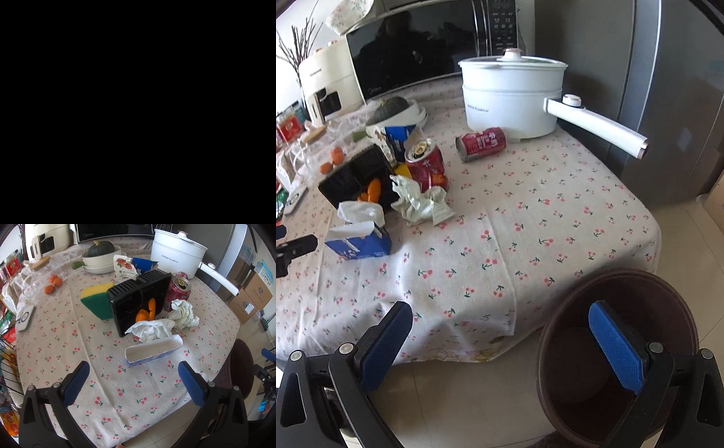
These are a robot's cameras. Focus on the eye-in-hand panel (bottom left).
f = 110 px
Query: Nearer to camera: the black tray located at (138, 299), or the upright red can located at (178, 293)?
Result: black tray
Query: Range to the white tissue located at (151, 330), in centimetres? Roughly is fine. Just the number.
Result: 14
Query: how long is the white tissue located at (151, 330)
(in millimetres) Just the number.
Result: 61
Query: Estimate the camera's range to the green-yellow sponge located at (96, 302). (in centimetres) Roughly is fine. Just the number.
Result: 17
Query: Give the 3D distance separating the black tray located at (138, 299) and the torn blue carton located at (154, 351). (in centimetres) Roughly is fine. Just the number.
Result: 9
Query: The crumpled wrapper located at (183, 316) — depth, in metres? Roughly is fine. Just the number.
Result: 0.20
